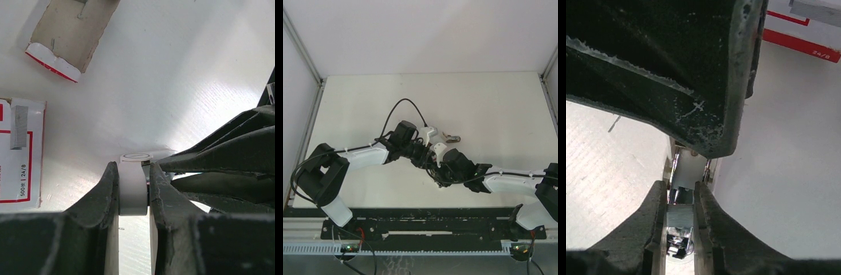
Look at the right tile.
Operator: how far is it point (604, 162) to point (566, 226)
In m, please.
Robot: 0.045
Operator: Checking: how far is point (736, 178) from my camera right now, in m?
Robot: 0.174
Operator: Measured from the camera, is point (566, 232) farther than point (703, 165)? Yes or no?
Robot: yes
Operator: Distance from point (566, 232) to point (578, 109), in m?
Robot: 0.071
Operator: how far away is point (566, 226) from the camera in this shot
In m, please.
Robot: 0.185
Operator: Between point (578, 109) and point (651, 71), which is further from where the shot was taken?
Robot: point (578, 109)
